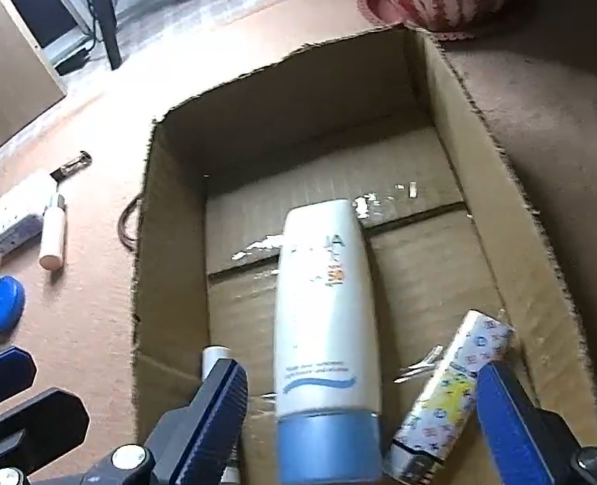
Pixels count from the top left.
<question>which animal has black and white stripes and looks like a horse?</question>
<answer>a zebra</answer>
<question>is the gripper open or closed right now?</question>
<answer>The gripper is open.</answer>
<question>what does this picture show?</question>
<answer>A gripper over an open cardboard box that holds a white tube with a blue cap, a patterned stick and a slim white item.</answer>
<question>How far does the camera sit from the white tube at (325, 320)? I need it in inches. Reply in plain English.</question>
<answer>The camera sees the white tube at (325, 320) at a depth of 7.7 inches.</answer>
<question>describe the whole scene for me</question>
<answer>An open cardboard box sits on a brownish surface, holding a large white tube with a blue cap, a colorful patterned stick and a slim white item. Gripper fingers reach in from the bottom of the view. Outside the box on the left are a few small white items and a round blue object, and part of a red and white patterned object shows at the top right.</answer>
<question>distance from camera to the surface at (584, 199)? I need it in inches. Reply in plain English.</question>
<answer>In camera coordinates, the surface at (584, 199) has a depth of 8.3 inches.</answer>
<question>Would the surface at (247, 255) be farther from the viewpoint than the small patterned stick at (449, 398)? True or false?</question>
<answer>True</answer>
